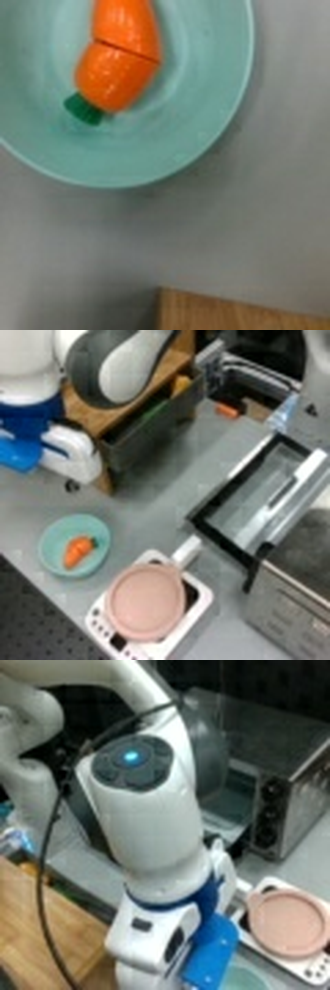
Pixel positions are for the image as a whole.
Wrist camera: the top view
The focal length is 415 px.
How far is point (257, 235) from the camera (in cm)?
25.6
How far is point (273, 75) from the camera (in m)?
0.23
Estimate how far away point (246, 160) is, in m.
0.24
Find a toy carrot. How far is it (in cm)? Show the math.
Location: (116, 59)
Edges: (89, 45), (157, 64)
Size in the image = √((157 − 89)² + (64 − 45)²) = 71 px
Actual size ≈ 3.3 cm
Distance = focal length × actual size ÷ size in the image = 415 × 3.3 ÷ 71 = 19.3 cm
